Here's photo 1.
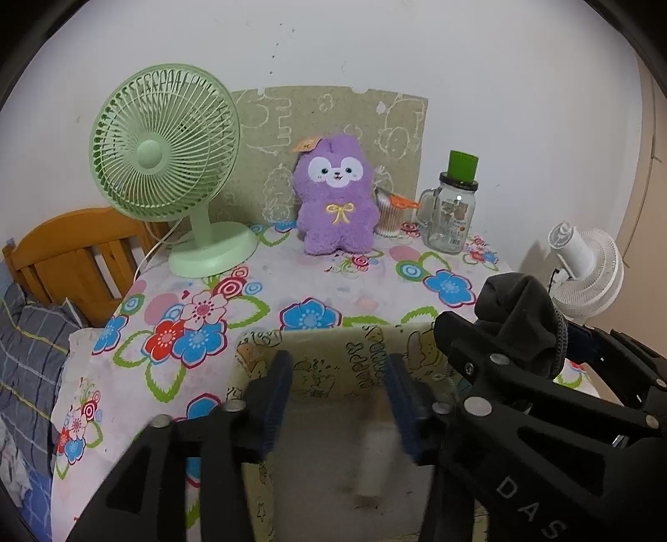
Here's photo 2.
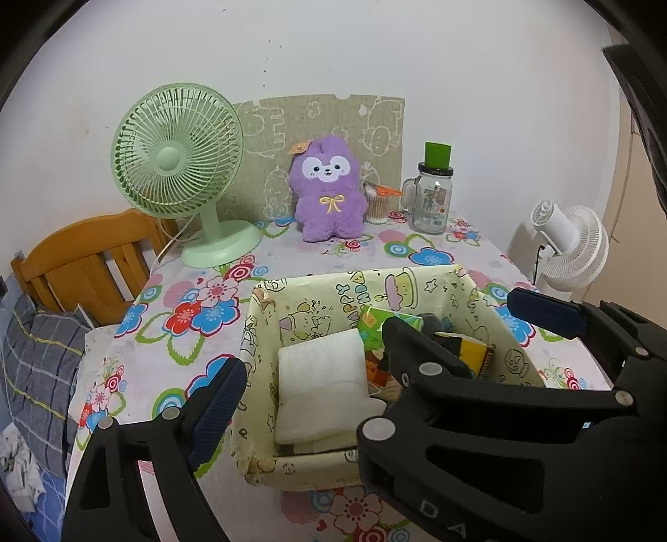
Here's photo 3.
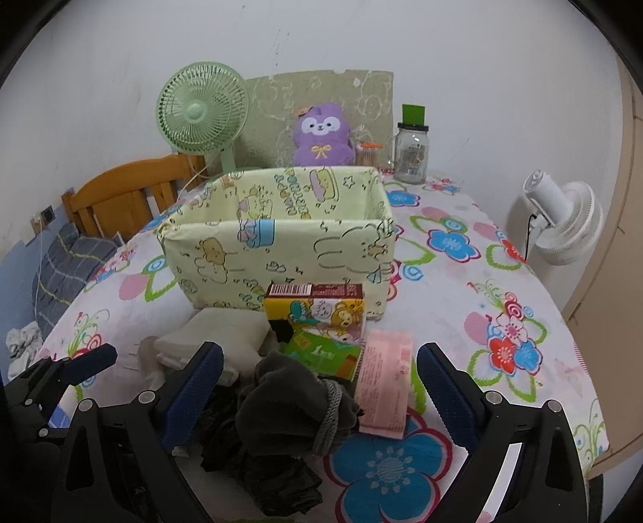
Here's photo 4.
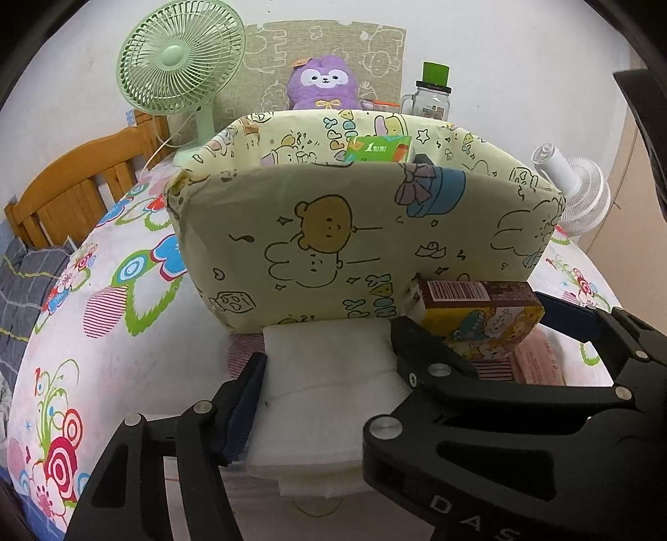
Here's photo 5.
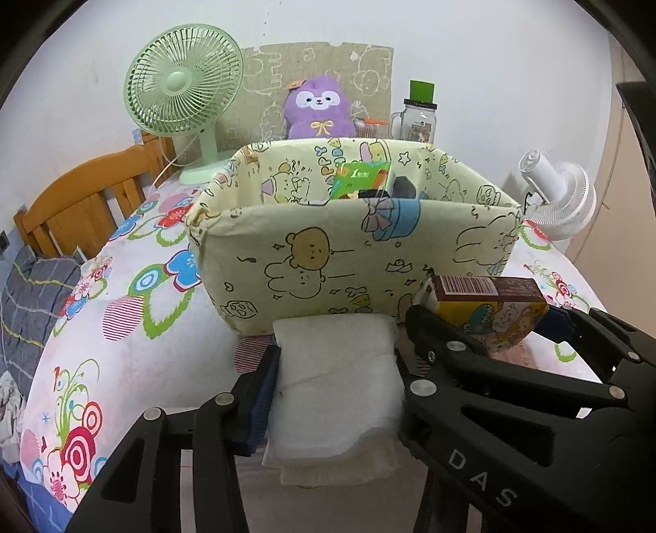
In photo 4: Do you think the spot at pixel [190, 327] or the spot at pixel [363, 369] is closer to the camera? The spot at pixel [363, 369], I think.
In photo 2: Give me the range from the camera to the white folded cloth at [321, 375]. 17.2 centimeters from the camera.
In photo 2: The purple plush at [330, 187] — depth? Depth: 44.0 centimeters.
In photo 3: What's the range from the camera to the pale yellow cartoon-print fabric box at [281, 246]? Its depth is about 17.3 centimeters.
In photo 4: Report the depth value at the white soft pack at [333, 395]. That's 9.1 centimeters.
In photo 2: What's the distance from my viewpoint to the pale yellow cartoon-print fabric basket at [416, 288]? That's 23.3 centimeters.
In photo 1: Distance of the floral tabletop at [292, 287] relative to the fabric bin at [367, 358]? I get 20.5 centimeters.
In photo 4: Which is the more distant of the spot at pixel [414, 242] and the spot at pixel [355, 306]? Farther: the spot at pixel [355, 306]
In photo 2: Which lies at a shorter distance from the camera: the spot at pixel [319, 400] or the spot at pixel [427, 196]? Closer: the spot at pixel [319, 400]
